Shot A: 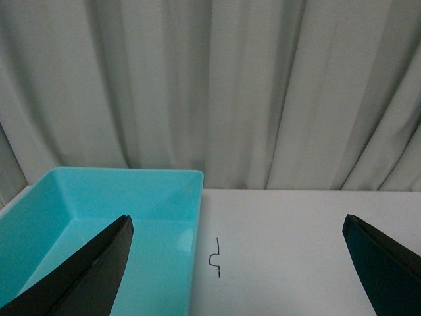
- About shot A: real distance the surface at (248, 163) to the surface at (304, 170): 11 cm
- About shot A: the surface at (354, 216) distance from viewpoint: 10 cm
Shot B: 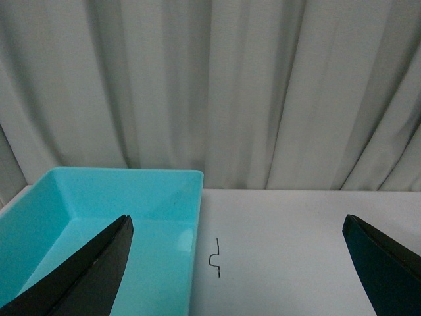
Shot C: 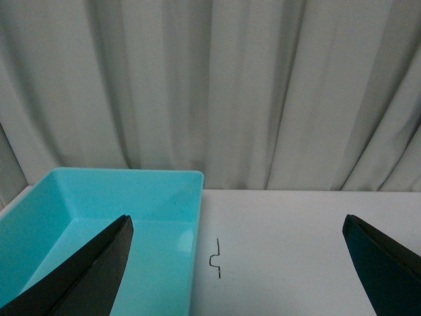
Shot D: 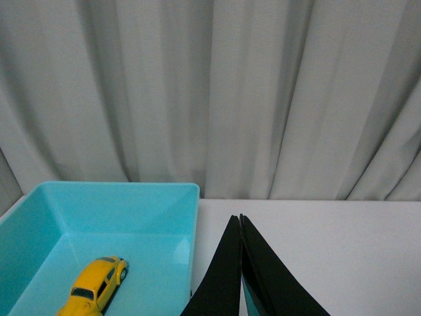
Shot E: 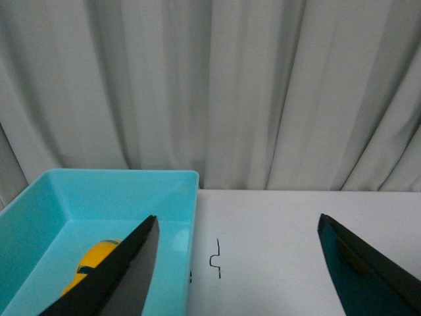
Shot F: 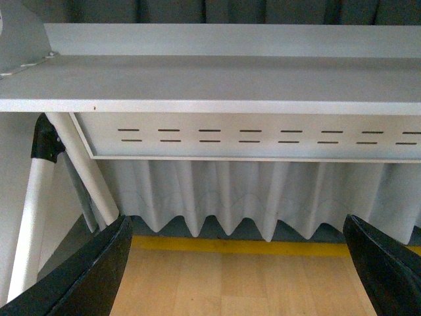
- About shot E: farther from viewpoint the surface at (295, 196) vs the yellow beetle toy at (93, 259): The surface at (295, 196)
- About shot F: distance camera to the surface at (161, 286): 70 cm
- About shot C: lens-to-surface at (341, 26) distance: 35 cm
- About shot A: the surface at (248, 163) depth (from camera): 51 cm
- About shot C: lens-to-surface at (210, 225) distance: 45 cm
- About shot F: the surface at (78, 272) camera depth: 7 cm
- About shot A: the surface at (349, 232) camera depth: 10 cm
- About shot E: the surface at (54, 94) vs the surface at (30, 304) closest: The surface at (30, 304)
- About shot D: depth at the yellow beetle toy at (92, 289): 31 cm
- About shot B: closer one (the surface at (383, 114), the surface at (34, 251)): The surface at (34, 251)
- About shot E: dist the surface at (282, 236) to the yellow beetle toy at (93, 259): 29 cm
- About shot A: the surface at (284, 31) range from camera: 38 cm
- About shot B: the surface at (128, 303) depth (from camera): 33 cm
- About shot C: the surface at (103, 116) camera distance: 44 cm
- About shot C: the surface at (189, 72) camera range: 41 cm
